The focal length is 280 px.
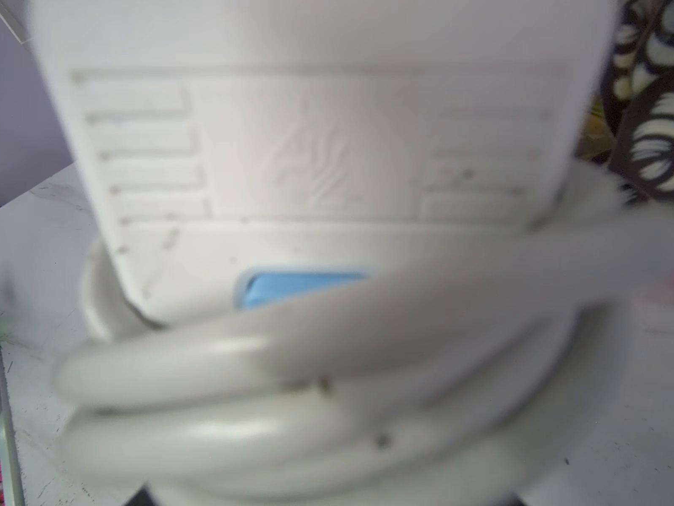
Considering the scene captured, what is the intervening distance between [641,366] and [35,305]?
695mm

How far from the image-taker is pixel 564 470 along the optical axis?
24.7cm

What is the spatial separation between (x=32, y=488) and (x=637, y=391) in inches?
22.55

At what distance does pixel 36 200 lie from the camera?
0.46m

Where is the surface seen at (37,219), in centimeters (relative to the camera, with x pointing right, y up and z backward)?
(-50.4, 5.2, -44.3)

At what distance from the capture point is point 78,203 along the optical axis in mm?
453

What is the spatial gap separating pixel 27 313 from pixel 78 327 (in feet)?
0.30

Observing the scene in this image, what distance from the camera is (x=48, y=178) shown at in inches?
19.33

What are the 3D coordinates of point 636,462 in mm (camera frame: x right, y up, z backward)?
(239, -157, -247)

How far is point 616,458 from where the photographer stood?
249 millimetres

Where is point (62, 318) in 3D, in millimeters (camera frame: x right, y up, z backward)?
(-361, -80, -350)

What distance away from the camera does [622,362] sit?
282 mm

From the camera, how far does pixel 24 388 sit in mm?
311

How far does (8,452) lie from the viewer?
28.1 cm

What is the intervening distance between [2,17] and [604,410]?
0.81 m

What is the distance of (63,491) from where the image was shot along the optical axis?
0.26 meters

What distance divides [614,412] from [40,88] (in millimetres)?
871

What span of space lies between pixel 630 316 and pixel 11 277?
0.78 m
